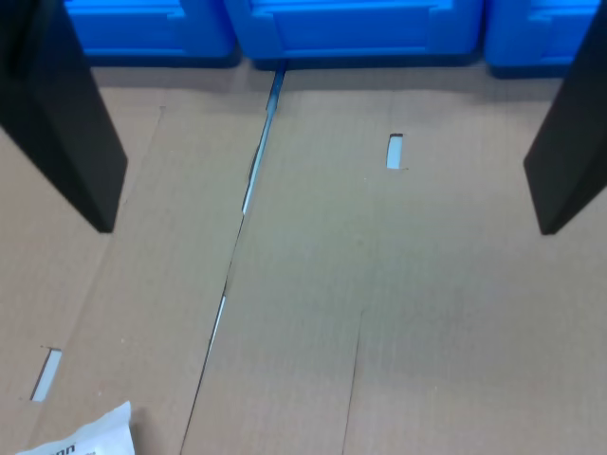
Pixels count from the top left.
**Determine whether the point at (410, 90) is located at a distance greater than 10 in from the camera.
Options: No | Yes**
Yes

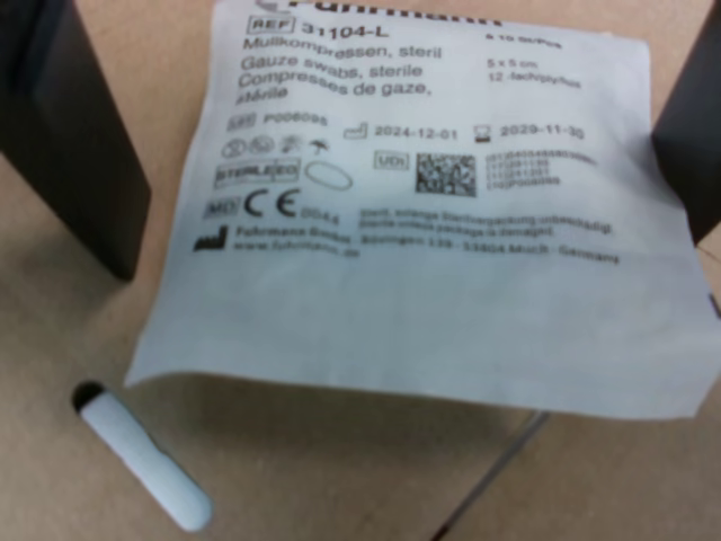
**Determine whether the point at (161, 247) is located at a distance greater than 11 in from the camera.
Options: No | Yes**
No

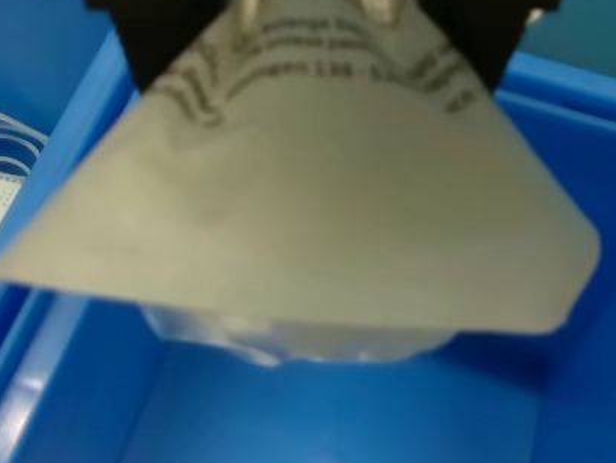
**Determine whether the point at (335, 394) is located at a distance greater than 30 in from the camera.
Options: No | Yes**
No

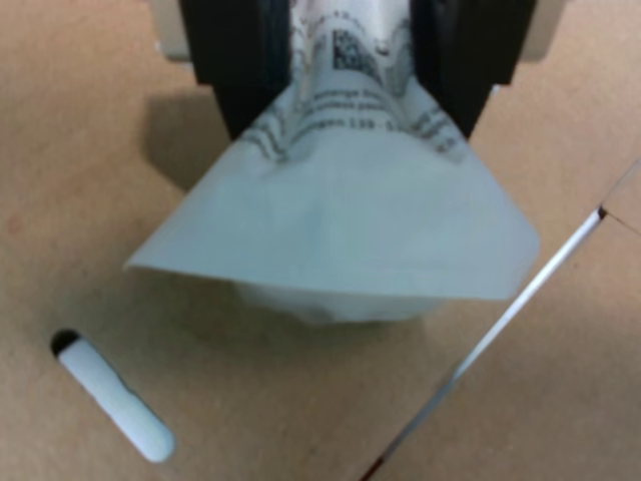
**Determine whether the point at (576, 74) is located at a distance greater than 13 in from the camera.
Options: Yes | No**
No

